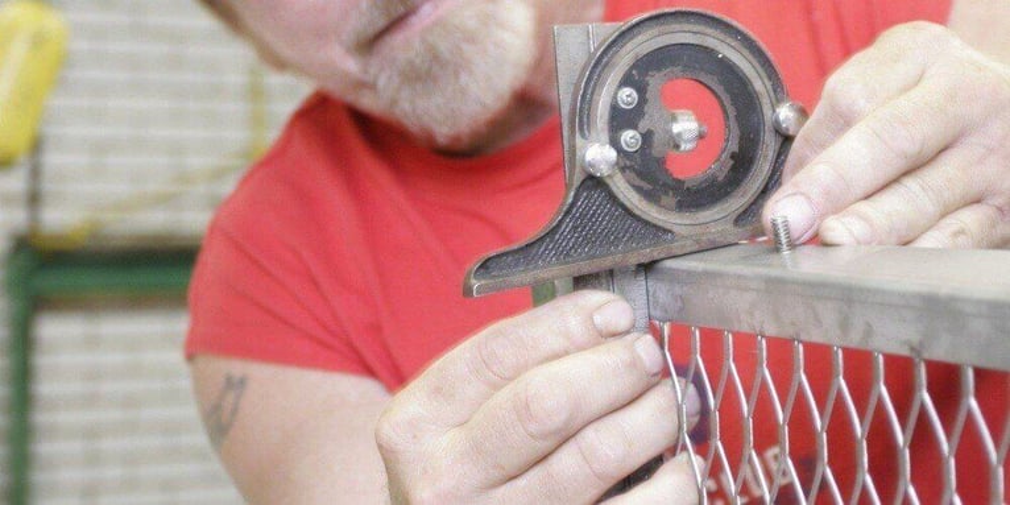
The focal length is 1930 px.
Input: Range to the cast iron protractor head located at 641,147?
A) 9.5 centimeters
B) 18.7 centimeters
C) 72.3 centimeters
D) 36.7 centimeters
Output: C
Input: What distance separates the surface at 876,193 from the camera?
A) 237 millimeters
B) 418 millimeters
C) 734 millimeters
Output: C
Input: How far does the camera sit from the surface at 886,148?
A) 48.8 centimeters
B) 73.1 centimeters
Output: B
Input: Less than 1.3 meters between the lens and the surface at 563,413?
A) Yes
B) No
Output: A
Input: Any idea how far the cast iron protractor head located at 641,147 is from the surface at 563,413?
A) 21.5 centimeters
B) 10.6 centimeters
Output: B
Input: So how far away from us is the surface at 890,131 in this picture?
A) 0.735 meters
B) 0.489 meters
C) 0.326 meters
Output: A
